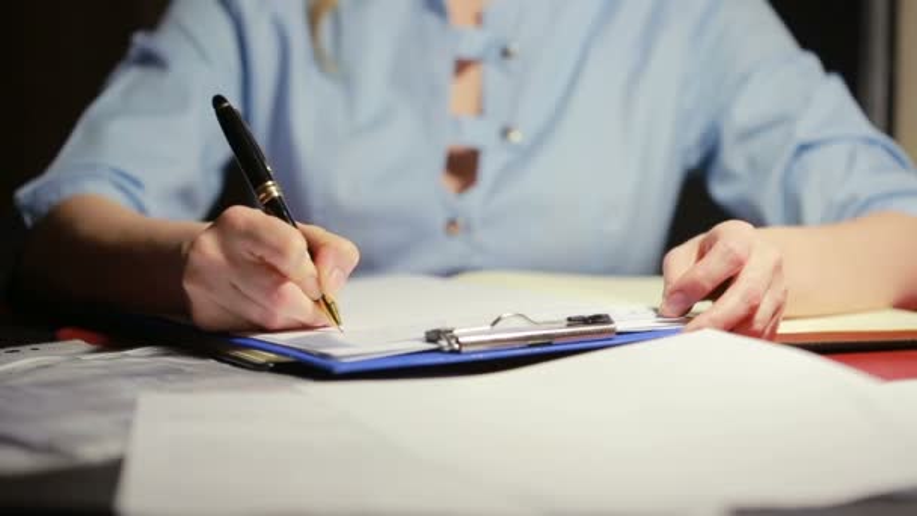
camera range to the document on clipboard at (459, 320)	87 cm.
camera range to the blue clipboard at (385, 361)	77 cm.
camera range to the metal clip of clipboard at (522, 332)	80 cm.
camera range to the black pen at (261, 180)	91 cm.
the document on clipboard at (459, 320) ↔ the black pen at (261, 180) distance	14 cm.
